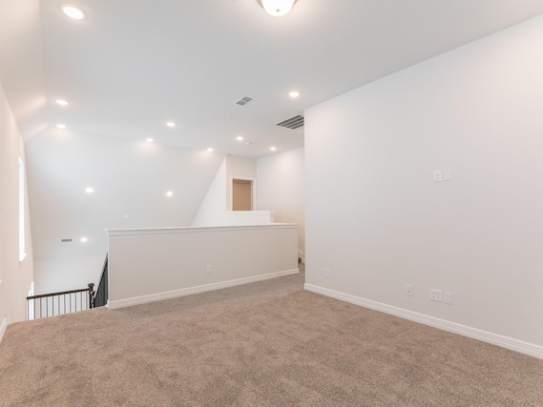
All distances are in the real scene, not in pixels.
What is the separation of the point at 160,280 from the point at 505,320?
12.9 feet

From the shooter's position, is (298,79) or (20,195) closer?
(298,79)

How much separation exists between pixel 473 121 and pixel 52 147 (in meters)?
6.93

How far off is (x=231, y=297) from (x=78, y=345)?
6.36 feet

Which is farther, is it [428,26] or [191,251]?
[191,251]

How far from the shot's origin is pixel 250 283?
4871mm

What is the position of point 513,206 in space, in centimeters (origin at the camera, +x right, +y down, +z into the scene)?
(216, 3, 260)

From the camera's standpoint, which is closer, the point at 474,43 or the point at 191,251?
the point at 474,43

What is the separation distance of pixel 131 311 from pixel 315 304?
237 cm

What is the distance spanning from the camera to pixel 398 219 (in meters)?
3.36

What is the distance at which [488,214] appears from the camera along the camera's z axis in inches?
108

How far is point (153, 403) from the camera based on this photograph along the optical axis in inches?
69.2

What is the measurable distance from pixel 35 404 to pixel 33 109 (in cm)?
400

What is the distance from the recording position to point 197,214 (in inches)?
352

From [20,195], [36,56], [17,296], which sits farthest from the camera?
[20,195]

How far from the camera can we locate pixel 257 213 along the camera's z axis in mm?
6799

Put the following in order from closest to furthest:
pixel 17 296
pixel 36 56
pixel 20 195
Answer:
pixel 36 56, pixel 17 296, pixel 20 195

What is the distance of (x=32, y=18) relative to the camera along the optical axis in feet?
7.25

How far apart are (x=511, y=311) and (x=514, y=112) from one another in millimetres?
1780

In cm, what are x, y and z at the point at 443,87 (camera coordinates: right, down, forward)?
(180, -123, 303)

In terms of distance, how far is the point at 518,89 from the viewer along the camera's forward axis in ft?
8.49

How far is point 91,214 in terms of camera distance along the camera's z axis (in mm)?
6964

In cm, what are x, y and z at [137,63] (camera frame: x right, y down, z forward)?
(-149, -156, 305)
